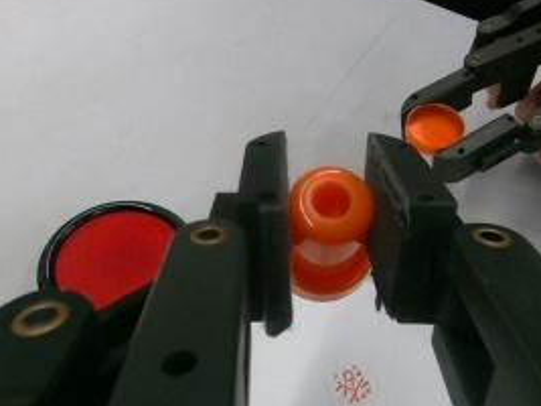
- Looking at this photo, is the orange stamp near (329, 232) farther from the camera than the spot at (282, 3)?
- No.
- Distance of the spot at (248, 25) from the lens (m)?
- Around 0.362 metres.
- In three-dimensional space, how far apart are the orange stamp near (329, 232) and the spot at (450, 134) (m)?
- Around 0.134 metres.
